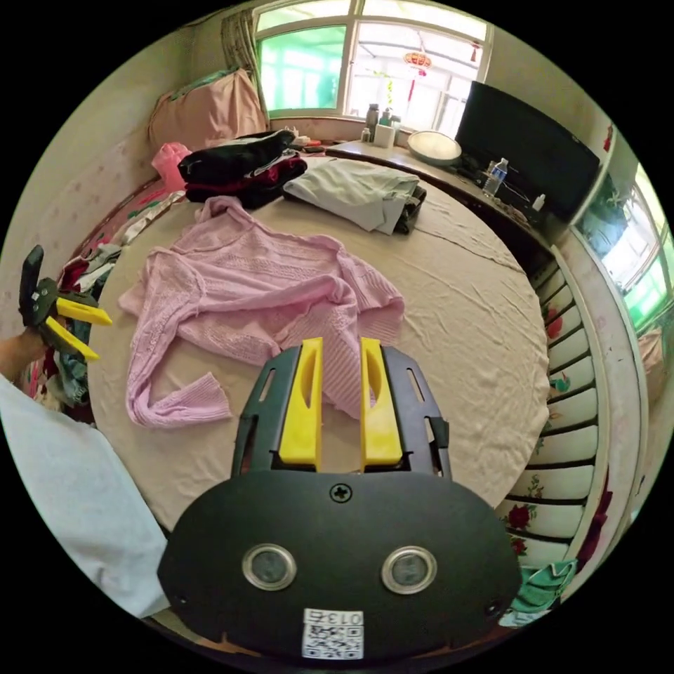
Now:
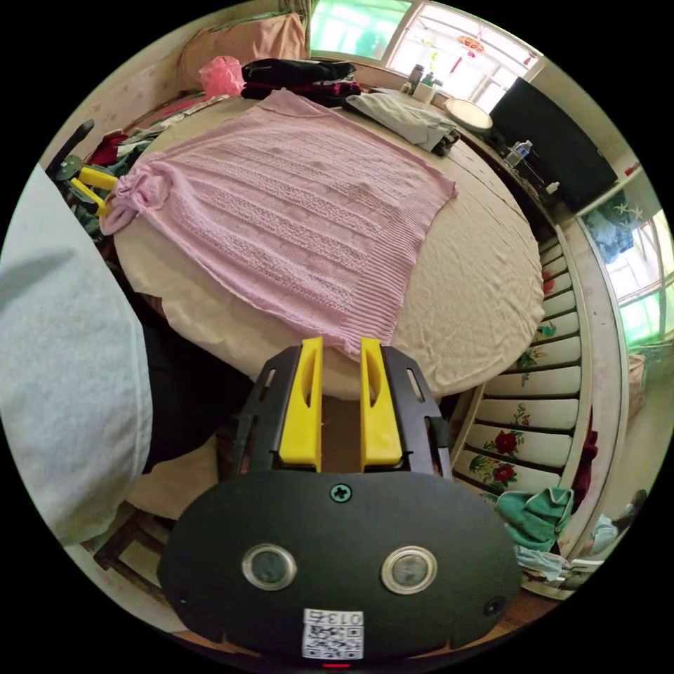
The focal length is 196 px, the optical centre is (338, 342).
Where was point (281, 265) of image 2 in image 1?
hidden
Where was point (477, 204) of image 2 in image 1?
[457, 300]
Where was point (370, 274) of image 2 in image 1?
hidden
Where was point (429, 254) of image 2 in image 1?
hidden
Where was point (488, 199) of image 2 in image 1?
[472, 275]
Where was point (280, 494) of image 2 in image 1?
on the gripper
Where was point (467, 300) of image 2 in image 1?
hidden
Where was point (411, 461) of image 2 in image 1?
on the gripper
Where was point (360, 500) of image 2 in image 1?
on the gripper
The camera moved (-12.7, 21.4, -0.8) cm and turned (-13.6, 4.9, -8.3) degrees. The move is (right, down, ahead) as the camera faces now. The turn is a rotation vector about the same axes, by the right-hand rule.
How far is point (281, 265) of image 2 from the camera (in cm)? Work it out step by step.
In image 1: hidden, so can't triangulate
Depth ~ 20.6 cm
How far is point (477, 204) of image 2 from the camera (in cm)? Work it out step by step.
In image 1: (457, 300)
Lens distortion: too large to triangulate
Depth ~ 34.8 cm
